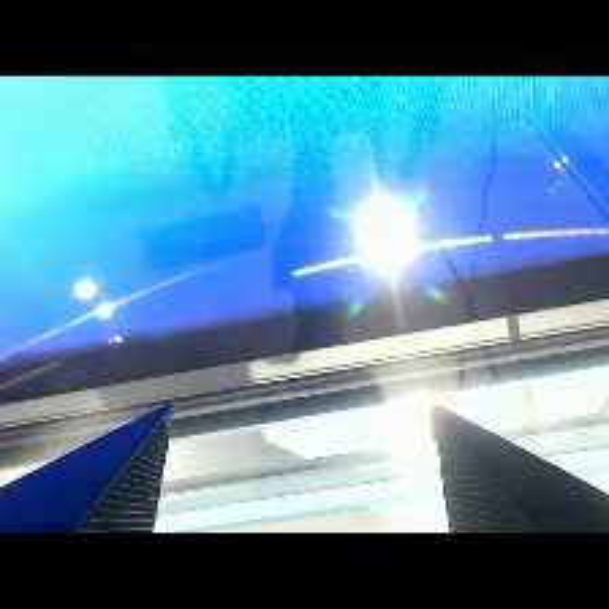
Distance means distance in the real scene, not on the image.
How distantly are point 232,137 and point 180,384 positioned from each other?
0.111 metres

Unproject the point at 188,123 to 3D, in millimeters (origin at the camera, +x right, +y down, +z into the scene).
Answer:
(-29, -59, 201)

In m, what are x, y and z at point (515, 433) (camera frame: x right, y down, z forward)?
(0.099, 0.051, 0.279)

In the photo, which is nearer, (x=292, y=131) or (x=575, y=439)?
(x=292, y=131)

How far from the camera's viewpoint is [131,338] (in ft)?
0.839

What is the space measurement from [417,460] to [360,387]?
0.168 feet

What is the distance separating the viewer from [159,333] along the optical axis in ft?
0.832

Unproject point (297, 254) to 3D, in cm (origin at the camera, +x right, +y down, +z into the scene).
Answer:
(0.5, -2.1, 22.9)

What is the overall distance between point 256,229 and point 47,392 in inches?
4.78

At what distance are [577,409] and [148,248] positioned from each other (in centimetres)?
18.4

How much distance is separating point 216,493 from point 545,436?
15.1cm

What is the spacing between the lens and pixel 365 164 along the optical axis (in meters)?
0.207

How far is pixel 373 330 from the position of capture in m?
0.249

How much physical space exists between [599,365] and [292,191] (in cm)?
14.1

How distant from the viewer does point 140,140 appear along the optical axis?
204 millimetres

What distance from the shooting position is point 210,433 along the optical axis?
0.286m

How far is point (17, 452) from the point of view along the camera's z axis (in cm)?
29.7

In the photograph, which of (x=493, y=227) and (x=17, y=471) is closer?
(x=493, y=227)

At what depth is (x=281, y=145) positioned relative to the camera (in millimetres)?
204

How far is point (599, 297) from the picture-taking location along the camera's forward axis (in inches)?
9.29
